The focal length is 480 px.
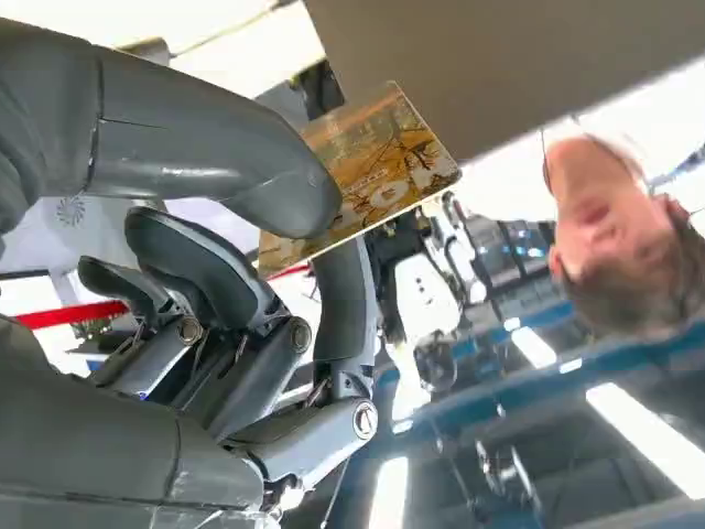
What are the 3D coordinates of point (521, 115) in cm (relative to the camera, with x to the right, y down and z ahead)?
(11.1, -9.9, 32.2)

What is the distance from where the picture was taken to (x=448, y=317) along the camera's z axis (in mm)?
2091

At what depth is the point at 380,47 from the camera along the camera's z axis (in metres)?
0.37

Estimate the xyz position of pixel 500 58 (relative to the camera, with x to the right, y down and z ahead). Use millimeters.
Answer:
(102, -143, 337)

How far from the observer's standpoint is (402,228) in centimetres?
217.9

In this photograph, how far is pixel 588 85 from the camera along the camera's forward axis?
1.034 feet

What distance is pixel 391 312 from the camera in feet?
6.83

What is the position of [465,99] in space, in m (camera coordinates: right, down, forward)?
(0.078, -0.115, 0.336)

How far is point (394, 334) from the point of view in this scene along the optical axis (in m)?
2.10

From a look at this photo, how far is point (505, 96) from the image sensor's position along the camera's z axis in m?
0.33

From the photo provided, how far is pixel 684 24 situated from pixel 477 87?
0.13 meters

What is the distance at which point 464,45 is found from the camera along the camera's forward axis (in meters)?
0.35

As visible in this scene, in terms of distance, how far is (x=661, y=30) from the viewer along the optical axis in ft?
1.02
